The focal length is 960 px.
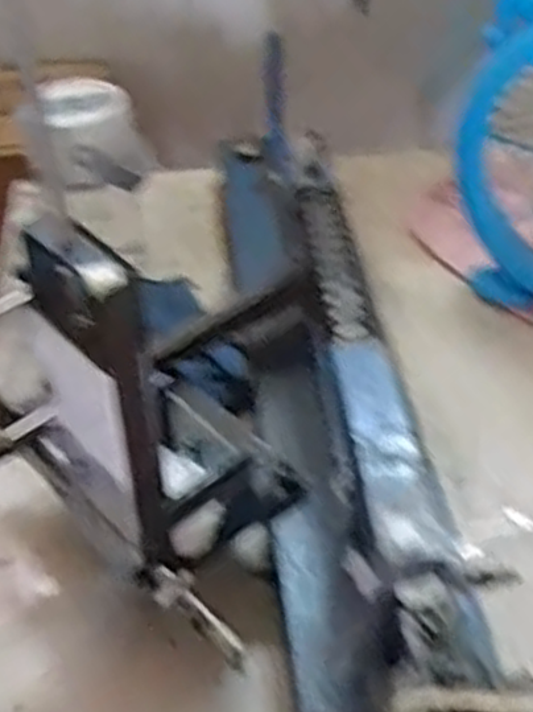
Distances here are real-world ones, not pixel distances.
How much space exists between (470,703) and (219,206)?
60.7cm

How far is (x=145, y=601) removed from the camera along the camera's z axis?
1.975 ft

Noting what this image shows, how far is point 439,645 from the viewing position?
0.387 meters

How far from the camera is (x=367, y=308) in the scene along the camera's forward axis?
1.751 ft

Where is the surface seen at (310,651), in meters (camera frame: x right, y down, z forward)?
(0.022, 0.144, 0.504)

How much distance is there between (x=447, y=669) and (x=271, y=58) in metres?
0.594

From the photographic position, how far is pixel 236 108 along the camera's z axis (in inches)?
52.70

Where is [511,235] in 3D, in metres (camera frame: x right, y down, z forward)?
(0.191, -0.096, 0.743)

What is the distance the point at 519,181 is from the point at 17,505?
48.0 centimetres

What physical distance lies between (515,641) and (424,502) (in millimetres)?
192

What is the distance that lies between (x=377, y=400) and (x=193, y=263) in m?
0.395

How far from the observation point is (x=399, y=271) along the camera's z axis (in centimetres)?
79.2

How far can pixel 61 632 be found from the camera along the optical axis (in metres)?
0.589

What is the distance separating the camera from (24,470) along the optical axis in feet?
2.146

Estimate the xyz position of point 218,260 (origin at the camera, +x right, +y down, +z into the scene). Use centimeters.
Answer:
(-4.4, -8.8, 86.0)

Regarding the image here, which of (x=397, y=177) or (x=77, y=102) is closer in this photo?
(x=77, y=102)

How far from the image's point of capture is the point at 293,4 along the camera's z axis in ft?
3.919

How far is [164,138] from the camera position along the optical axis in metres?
1.388

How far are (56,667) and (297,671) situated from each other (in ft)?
0.489
